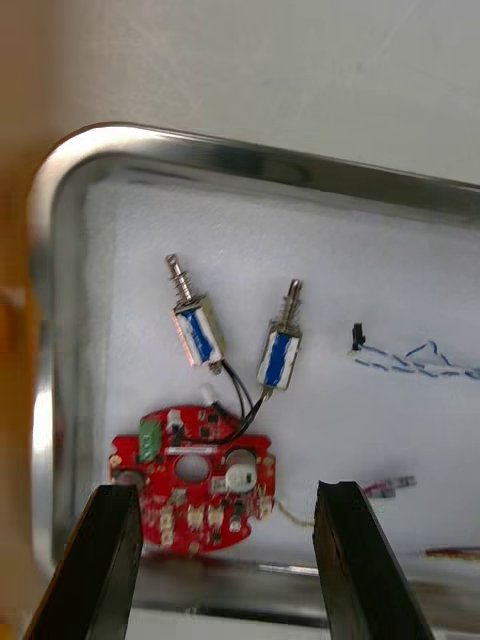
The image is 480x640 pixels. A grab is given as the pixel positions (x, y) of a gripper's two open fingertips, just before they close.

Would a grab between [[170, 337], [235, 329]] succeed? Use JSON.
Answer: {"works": true}

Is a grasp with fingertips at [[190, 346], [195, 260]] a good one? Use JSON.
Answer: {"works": false, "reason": "finger_hits_object"}

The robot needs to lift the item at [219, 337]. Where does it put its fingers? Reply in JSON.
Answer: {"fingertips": [[155, 316], [231, 292]]}

